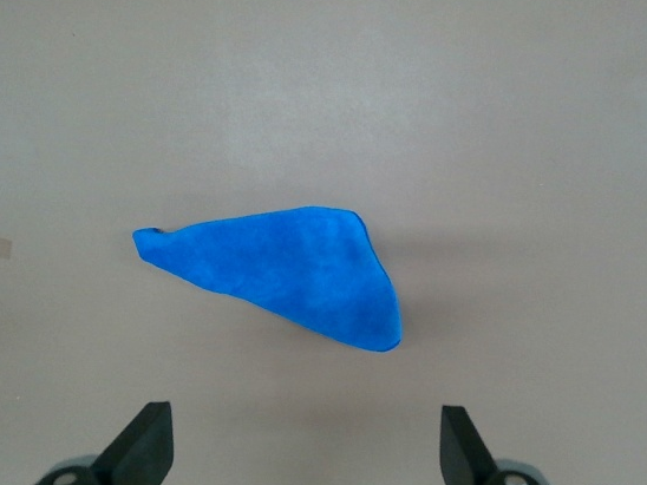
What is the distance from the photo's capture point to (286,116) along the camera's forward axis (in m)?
0.512

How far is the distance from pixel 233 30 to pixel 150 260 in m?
0.272

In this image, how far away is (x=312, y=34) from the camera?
49.7 centimetres

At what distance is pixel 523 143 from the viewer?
508mm

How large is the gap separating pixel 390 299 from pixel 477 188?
6.40 inches

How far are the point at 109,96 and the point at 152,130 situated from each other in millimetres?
60

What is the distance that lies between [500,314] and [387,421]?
194 millimetres

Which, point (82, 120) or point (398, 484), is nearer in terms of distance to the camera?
point (82, 120)

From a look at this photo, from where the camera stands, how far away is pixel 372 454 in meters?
0.579

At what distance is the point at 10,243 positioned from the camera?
0.550m

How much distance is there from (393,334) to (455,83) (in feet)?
0.964

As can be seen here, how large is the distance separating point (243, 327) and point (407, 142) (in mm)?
292

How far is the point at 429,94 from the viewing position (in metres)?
0.503

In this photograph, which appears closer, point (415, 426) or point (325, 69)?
point (325, 69)

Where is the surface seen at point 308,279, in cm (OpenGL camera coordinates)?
(-1.7, -4.2, -52.4)

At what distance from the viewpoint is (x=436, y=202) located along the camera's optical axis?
0.523 metres

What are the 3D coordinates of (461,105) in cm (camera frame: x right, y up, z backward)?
(15.3, 15.2, -50.4)

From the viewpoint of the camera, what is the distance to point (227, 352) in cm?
56.3

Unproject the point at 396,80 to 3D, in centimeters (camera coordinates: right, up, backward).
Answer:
(8.0, 17.8, -50.2)

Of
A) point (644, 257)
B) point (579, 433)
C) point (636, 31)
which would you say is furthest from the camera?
point (579, 433)

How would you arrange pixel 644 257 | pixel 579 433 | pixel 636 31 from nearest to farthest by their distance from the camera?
pixel 636 31
pixel 644 257
pixel 579 433

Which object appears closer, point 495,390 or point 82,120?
point 82,120

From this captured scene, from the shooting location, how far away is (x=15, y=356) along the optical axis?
22.58 inches
